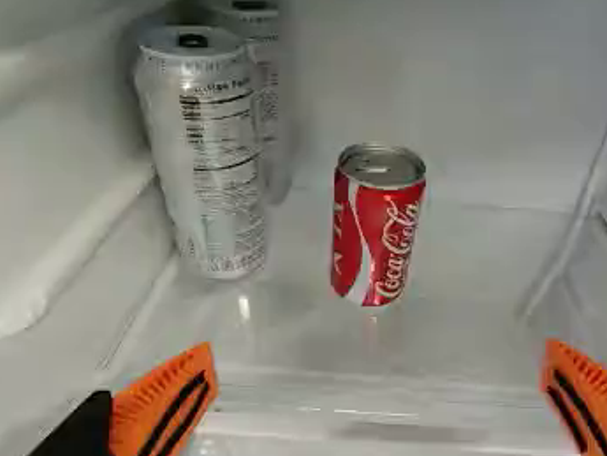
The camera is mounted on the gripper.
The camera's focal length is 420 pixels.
The depth of the small red can located at [379, 226] is 25.1 cm.
The depth of point [542, 257] is 43.9 cm.
The depth of point [345, 215] is 25.9 cm.
The depth of point [438, 6] is 33.2 cm.
The depth of point [148, 60] is 24.0 cm.
The depth of point [595, 398] is 11.9 cm.
Relative to the camera, point [345, 210] sits at a depth of 25.7 cm.
Taking depth into account, point [148, 60] and the small red can located at [379, 226] are 15.0 cm apart.
